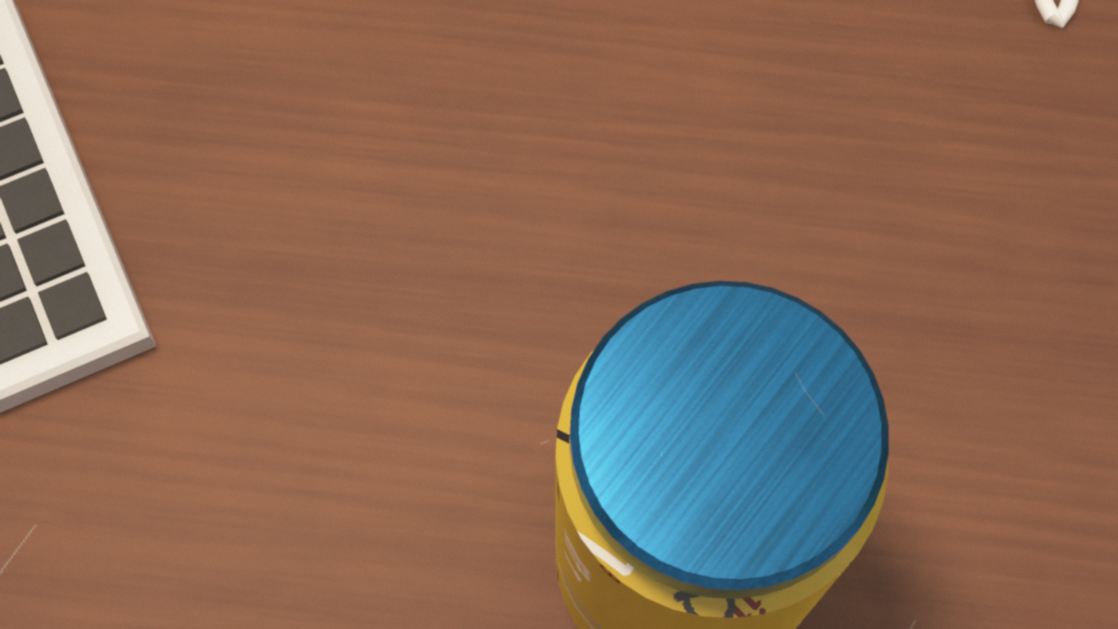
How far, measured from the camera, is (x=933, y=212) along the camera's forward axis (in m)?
0.565

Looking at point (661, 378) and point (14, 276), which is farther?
point (14, 276)

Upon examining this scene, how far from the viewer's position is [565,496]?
0.401 meters

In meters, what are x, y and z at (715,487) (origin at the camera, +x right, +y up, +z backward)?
(0.034, -0.037, -0.382)

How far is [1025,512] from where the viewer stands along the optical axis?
53.4 centimetres

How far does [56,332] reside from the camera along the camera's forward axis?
1.752 feet

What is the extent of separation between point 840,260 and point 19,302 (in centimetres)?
25.4

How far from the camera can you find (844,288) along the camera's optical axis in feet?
1.828

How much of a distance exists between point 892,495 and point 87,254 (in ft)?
0.842

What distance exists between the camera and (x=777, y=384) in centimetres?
39.0

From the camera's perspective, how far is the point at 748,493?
0.382 m

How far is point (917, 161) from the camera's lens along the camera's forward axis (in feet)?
1.874

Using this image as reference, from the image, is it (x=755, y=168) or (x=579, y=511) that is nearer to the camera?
(x=579, y=511)

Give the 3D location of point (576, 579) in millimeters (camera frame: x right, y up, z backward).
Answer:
(4, -68, -453)

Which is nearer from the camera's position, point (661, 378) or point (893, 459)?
point (661, 378)

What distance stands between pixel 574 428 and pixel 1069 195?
0.816 feet

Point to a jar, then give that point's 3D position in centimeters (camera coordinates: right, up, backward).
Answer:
(716, 463), at (3.4, -3.2, -38.4)

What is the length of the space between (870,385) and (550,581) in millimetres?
167
